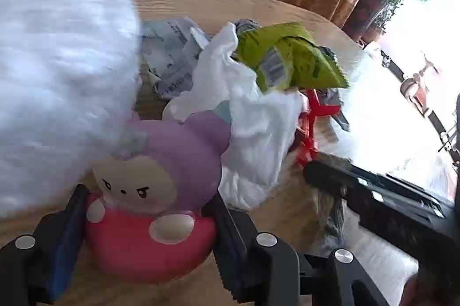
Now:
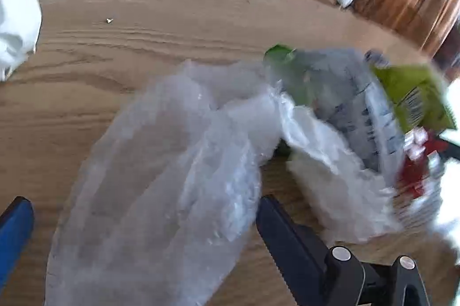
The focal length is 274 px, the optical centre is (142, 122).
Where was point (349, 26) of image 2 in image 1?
[225, 1]
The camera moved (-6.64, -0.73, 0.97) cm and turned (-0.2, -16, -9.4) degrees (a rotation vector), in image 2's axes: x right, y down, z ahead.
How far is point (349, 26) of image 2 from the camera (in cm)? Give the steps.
In image 1: (225, 1)
Lens distortion: too large to triangulate
Depth ≈ 31.1 cm
